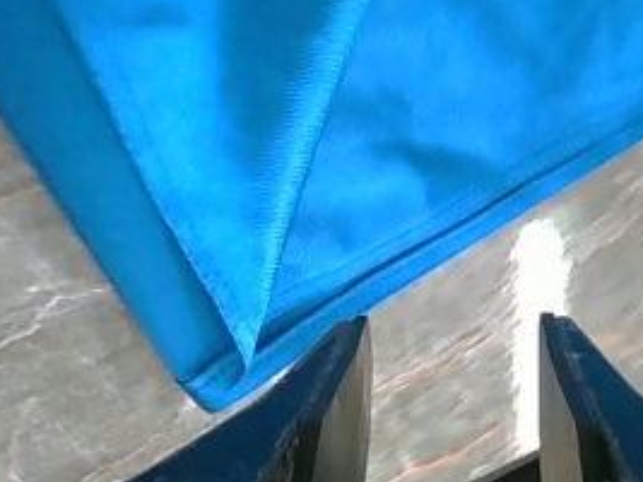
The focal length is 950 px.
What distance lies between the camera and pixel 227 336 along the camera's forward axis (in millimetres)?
254

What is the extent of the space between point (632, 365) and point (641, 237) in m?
0.058

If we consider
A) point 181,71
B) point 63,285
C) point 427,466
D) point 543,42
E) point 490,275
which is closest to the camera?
point 181,71

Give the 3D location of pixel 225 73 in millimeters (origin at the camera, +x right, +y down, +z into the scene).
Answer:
(-22, -39, 225)

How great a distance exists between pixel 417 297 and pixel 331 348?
0.526 ft

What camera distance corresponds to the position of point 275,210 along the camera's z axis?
244 mm

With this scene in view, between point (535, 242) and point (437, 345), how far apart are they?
4.6cm

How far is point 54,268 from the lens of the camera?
23.8 cm

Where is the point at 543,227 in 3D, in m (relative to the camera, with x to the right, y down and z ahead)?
(0.071, -0.004, 0.296)

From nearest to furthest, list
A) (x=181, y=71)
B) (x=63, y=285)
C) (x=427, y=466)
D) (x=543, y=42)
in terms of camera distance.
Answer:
(x=181, y=71) → (x=63, y=285) → (x=543, y=42) → (x=427, y=466)

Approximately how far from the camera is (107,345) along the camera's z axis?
9.99 inches

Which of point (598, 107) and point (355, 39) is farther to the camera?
point (598, 107)

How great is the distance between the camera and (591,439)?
0.095 m

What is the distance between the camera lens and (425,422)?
0.316 meters

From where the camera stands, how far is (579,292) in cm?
31.8

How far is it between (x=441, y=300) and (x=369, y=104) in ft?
0.245

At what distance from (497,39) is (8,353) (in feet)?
0.488

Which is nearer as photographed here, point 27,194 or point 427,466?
point 27,194

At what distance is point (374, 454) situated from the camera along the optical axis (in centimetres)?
31.3

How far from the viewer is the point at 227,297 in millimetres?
249

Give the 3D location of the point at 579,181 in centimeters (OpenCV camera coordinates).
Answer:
(8.2, -1.9, 29.4)

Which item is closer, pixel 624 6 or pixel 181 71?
pixel 181 71
